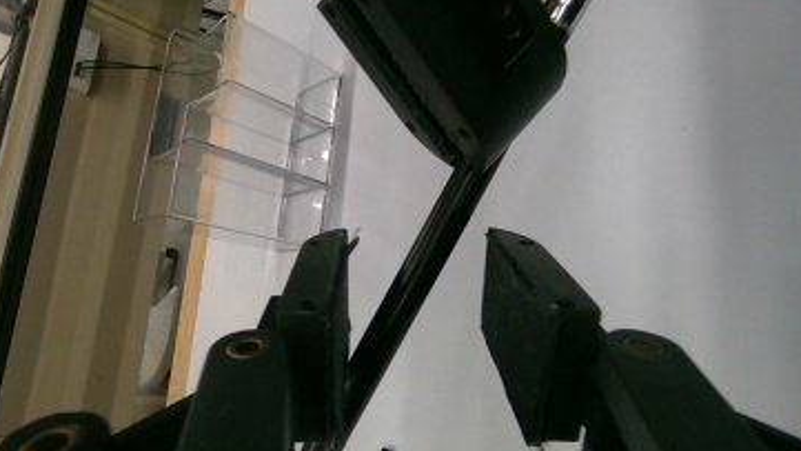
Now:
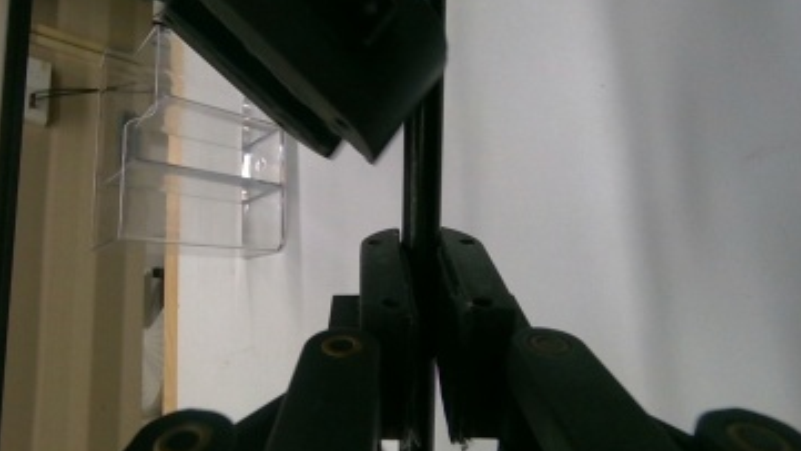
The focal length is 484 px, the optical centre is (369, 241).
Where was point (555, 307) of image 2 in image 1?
hidden
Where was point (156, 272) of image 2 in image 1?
[169, 252]
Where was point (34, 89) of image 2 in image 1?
[81, 59]
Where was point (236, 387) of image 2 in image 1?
hidden
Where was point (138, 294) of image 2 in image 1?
[151, 271]
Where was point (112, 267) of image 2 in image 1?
[129, 242]
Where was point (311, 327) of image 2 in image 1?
hidden
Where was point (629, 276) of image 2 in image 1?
[689, 324]
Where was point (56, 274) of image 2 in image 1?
[75, 241]
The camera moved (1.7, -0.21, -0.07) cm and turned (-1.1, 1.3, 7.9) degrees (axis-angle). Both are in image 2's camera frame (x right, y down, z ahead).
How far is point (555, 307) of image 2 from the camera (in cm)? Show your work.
Match in image 1: hidden, so can't triangulate
Depth by eye ~ 17.7 cm
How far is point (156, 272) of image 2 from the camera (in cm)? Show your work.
Match in image 1: (169, 252)
Lens distortion: small
Corrected for the turn = (169, 252) rotated by (1.1, -1.3, -7.9) degrees = (159, 271)
Shift in x = 159 - 156 = 3 px, too small to triangulate
Depth by eye ~ 212.7 cm
